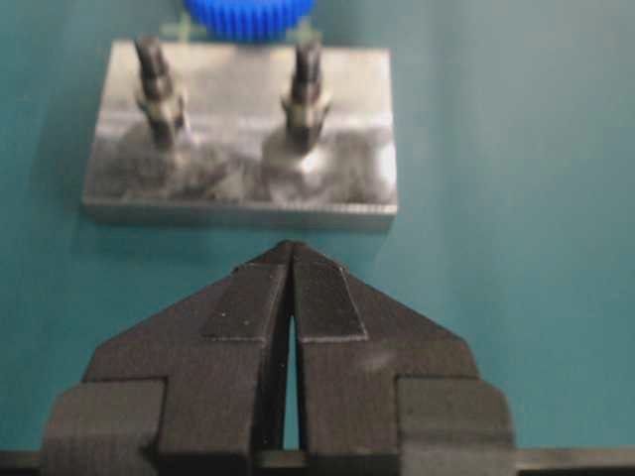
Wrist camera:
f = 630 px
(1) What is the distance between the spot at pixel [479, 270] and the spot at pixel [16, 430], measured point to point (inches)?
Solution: 8.9 inches
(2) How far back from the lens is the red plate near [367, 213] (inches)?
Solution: I can't spot any red plate.
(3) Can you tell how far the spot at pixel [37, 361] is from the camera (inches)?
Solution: 11.3 inches
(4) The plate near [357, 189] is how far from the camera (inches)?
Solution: 12.1 inches
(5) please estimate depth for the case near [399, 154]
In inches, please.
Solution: I can't tell, because I don't see any case.
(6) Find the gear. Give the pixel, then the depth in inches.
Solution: [249, 15], 14.8 inches
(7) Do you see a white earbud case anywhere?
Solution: no
